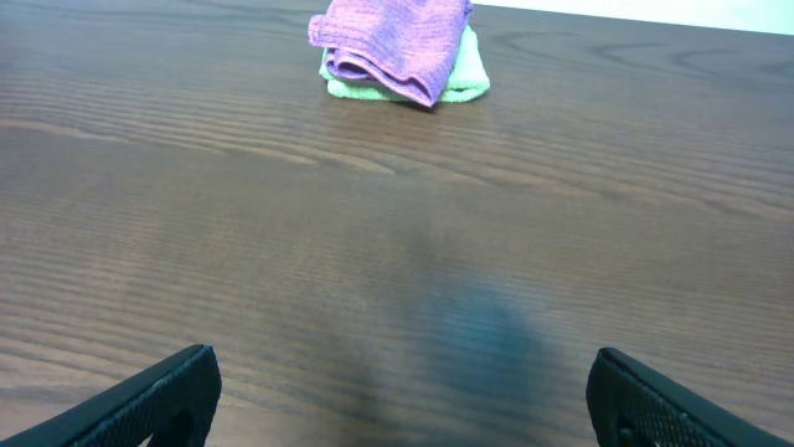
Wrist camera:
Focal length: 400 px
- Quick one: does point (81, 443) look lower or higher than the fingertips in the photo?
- lower
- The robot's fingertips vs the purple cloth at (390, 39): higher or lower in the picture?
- lower
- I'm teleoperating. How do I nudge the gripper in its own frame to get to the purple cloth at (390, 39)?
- 0.009 m to the left / 0.063 m up / 0.316 m forward
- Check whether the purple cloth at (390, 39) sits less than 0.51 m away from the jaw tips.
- yes
